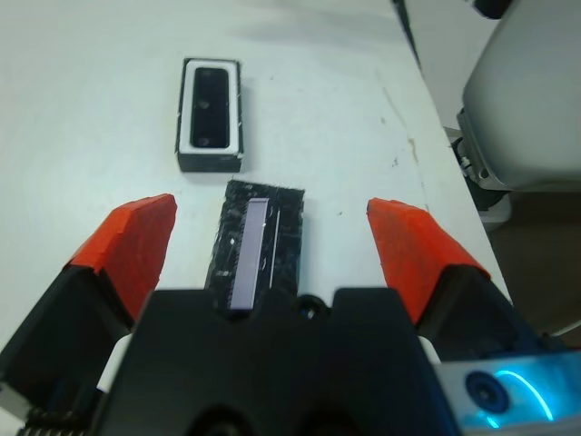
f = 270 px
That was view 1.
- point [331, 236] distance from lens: 8.0in
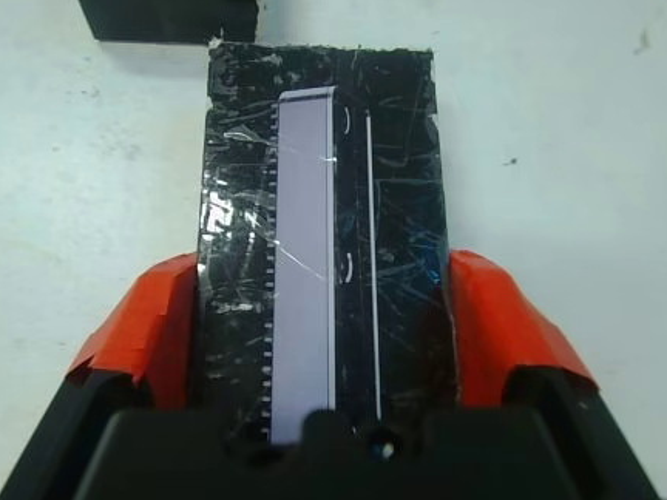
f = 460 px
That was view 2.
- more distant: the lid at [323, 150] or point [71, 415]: the lid at [323, 150]
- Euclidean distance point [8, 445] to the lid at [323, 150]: 4.0in
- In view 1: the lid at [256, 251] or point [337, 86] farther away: point [337, 86]
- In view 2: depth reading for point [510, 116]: 6.1in
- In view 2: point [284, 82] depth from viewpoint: 4.9in
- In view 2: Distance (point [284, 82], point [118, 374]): 3.3in
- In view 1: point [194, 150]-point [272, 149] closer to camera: point [194, 150]
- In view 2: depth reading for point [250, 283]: 4.1in
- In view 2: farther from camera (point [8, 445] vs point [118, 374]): point [8, 445]
